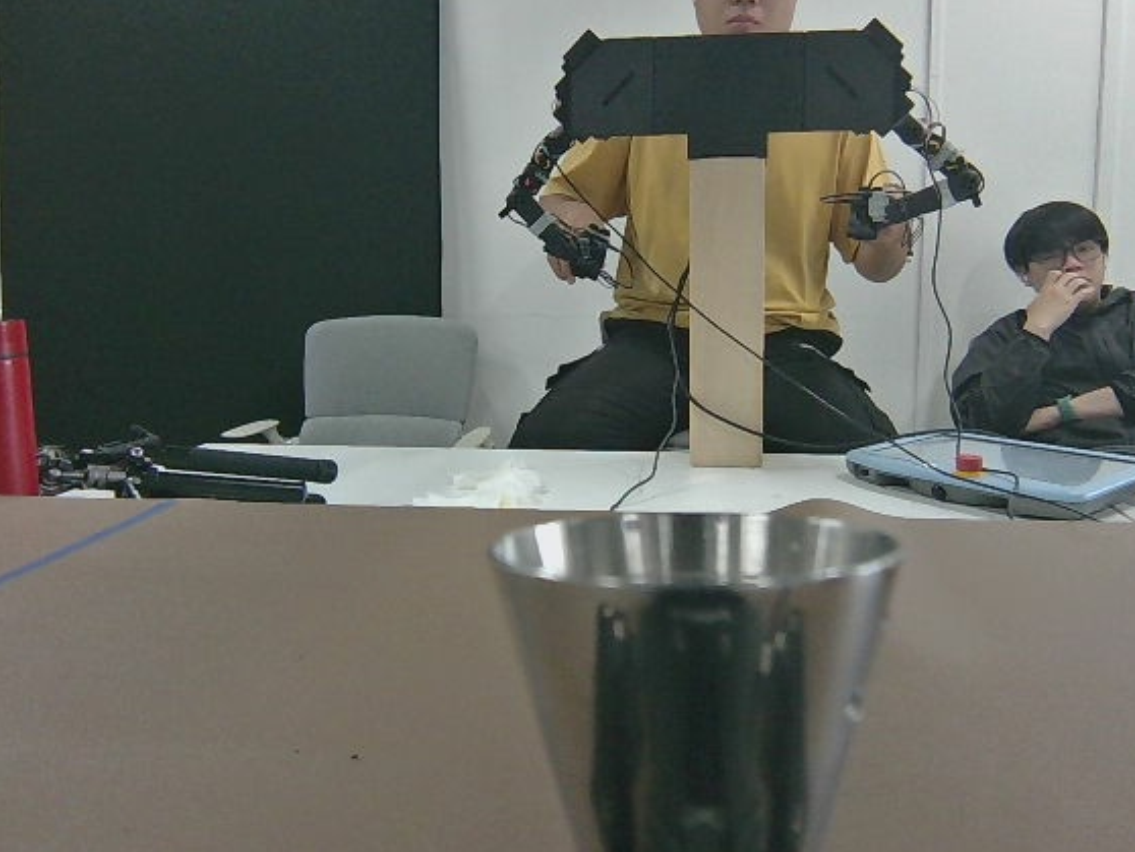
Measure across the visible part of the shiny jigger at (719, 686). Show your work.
Real size ≈ 7.4 cm
Endpoints: (531, 686), (861, 686)
Size in the image = 861 − 531 = 330 px
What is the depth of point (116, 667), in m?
0.398
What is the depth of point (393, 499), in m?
1.067
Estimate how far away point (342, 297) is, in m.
2.389
